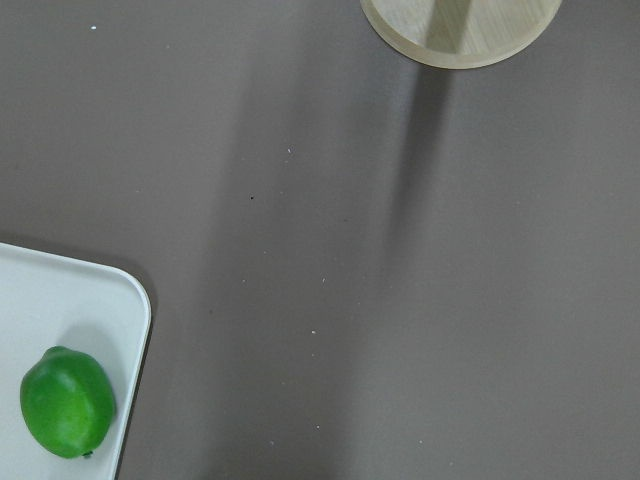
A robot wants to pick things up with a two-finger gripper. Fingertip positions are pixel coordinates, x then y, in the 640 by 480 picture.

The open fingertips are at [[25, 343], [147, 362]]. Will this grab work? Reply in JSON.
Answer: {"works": false, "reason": "slips"}

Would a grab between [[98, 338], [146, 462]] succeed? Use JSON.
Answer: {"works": false, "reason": "slips"}

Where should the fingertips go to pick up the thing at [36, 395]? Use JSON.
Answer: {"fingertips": [[18, 386], [141, 405]]}

